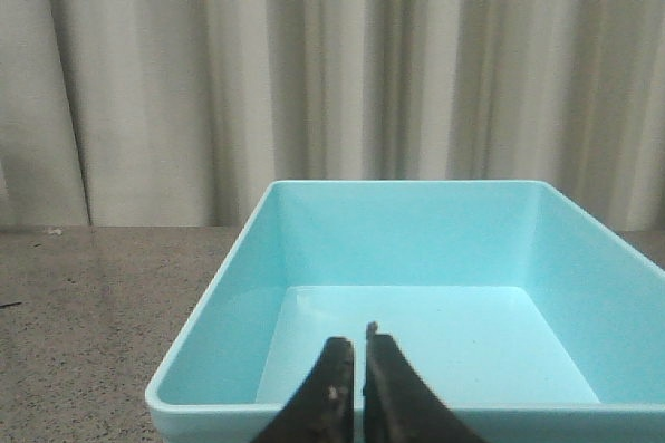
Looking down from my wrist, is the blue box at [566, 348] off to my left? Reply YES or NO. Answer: NO.
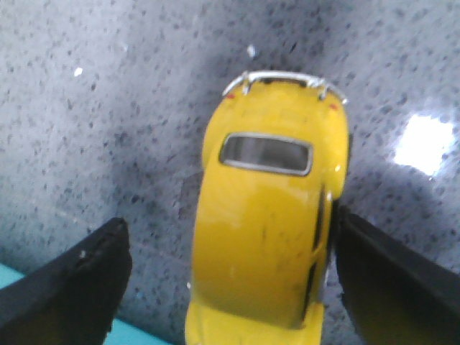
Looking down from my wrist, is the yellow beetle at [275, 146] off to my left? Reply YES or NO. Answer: NO.
